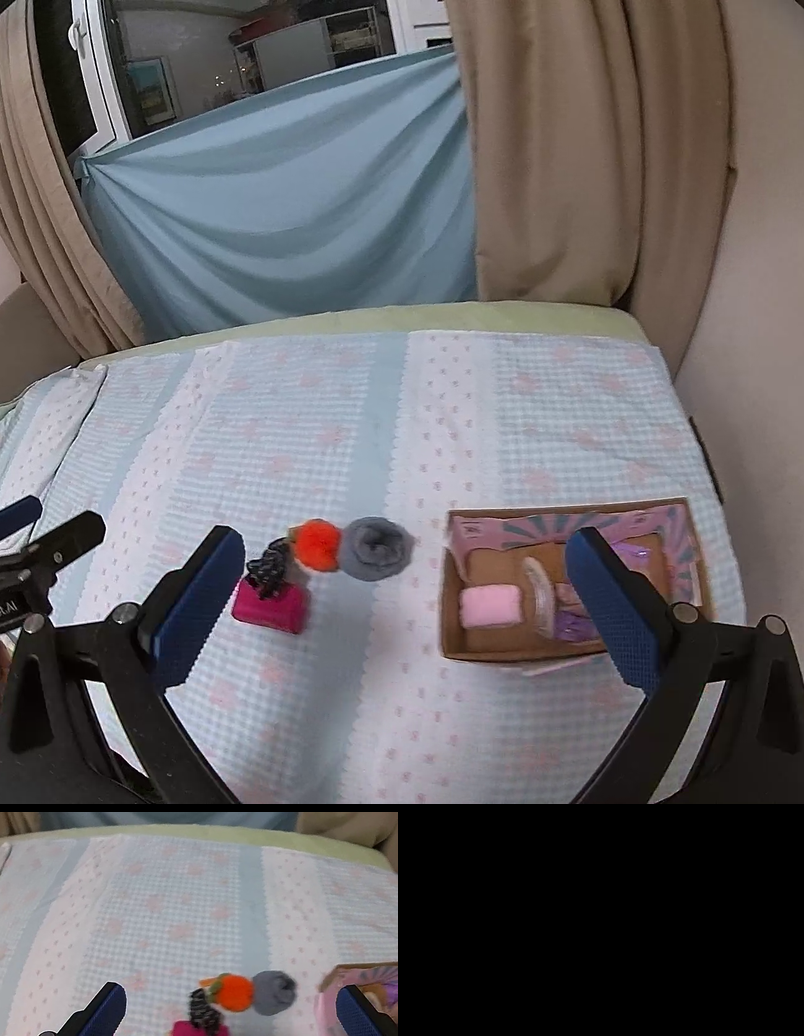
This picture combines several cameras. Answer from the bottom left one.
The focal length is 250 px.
the grey rolled soft ball at column 274, row 993 est. width = 8 centimeters
the orange pompom at column 234, row 992 width, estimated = 7 centimeters
the cardboard box at column 329, row 1030 depth value = 42 centimeters
